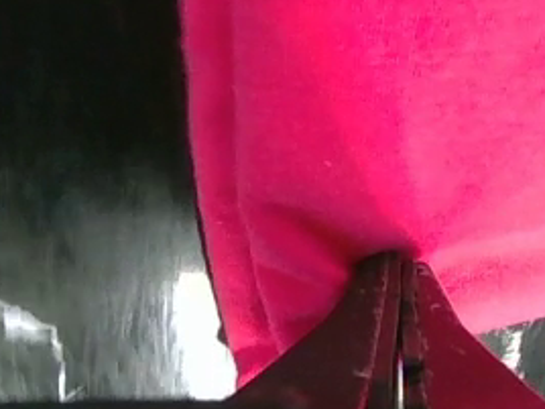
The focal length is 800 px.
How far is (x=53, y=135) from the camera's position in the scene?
0.378 ft

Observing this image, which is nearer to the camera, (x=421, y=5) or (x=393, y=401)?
(x=393, y=401)

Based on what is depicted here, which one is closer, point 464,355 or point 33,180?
point 464,355

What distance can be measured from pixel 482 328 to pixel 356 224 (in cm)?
5.3

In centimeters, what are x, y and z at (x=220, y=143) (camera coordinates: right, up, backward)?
(-0.7, 0.9, -12.1)

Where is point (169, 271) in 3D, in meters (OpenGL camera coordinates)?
(-0.017, -0.011, -0.137)

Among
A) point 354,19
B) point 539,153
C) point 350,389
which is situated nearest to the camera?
point 350,389

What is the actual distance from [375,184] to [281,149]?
0.052 feet

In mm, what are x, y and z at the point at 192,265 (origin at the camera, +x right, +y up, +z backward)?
(-13, -10, -138)

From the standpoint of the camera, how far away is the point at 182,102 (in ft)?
0.388

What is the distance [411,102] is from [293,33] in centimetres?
2.1

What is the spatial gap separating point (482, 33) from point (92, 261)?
70mm

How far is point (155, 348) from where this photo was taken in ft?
0.484

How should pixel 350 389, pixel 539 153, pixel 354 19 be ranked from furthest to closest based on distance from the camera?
1. pixel 539 153
2. pixel 354 19
3. pixel 350 389

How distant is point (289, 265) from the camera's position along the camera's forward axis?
0.424ft

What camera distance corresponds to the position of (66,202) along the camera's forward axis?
0.402 feet

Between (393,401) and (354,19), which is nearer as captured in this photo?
(393,401)

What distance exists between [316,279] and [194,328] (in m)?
0.029

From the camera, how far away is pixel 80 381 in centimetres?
14.6

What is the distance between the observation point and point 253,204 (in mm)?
124

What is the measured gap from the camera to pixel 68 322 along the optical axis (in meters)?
0.137

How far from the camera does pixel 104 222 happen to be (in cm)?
12.7

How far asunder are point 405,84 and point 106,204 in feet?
0.159
